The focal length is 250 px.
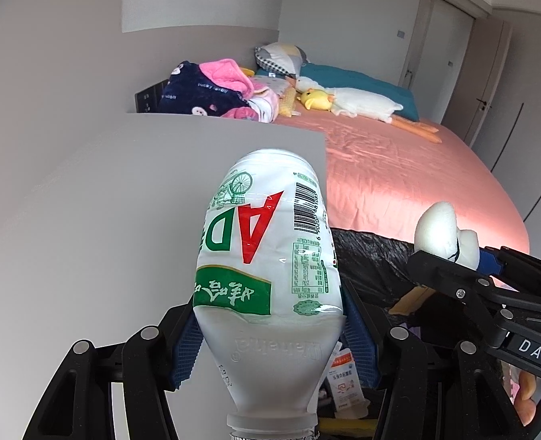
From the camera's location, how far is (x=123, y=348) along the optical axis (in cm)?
6.4

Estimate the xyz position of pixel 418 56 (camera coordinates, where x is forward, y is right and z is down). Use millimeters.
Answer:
(2874, 2423, -2750)

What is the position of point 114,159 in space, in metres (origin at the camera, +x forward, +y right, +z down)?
(0.361, -0.273, -0.108)

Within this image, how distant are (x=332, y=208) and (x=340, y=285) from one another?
0.88m

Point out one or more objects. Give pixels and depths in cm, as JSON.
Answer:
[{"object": "long white plush duck", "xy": [351, 101], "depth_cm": 145.9}, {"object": "white plastic bottle", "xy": [271, 278], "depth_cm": 9.9}]

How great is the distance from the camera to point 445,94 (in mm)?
3064

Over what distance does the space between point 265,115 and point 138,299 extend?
83.7 centimetres

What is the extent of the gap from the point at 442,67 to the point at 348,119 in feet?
11.44

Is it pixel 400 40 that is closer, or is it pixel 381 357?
pixel 381 357

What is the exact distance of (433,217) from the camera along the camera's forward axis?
11.7 cm

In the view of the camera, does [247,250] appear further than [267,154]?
No

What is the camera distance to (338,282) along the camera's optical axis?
10.6cm

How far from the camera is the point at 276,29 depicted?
219.2 cm

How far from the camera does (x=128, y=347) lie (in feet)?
0.21

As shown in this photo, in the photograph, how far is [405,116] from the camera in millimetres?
1589

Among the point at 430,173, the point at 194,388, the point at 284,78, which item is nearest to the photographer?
the point at 194,388

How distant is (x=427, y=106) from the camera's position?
10.938ft

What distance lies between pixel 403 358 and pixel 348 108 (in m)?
1.69
